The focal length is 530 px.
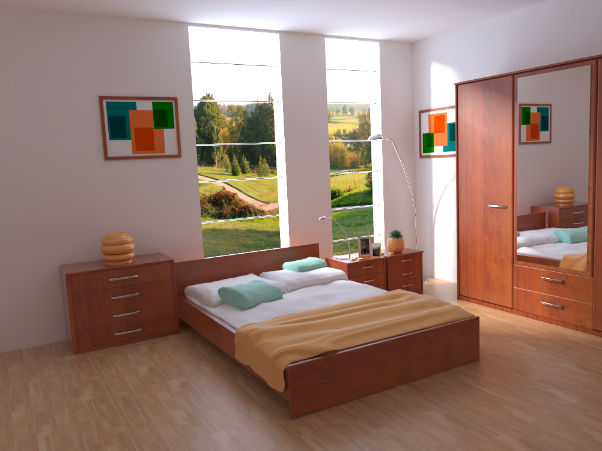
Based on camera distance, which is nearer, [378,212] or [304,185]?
[304,185]

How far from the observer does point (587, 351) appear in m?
3.60

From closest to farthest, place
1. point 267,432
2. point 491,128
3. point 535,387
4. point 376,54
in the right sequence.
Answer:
point 267,432 → point 535,387 → point 491,128 → point 376,54

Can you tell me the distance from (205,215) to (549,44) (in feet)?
14.5

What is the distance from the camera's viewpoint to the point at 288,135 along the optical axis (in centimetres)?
518

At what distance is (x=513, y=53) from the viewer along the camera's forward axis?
15.6 ft

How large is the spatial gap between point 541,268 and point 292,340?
227 cm

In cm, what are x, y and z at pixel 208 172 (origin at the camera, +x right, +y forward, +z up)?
(-122, 699, 70)

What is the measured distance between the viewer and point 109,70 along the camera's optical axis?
170 inches

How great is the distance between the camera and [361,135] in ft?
24.9

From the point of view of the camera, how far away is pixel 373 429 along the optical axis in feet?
8.82

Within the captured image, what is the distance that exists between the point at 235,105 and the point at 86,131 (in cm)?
305

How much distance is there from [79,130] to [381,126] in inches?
120

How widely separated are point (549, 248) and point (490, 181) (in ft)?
2.51

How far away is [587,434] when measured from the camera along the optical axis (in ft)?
8.39

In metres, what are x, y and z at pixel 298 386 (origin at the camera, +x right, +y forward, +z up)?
(-0.01, 2.83, -0.86)

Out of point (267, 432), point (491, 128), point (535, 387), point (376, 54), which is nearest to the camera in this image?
point (267, 432)

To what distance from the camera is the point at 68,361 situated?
3834mm

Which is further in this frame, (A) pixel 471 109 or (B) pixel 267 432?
(A) pixel 471 109

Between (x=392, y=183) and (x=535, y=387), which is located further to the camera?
(x=392, y=183)

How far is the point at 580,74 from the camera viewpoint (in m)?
3.77

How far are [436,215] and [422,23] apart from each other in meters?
1.99

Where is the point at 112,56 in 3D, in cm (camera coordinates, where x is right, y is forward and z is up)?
(-153, 432, 137)
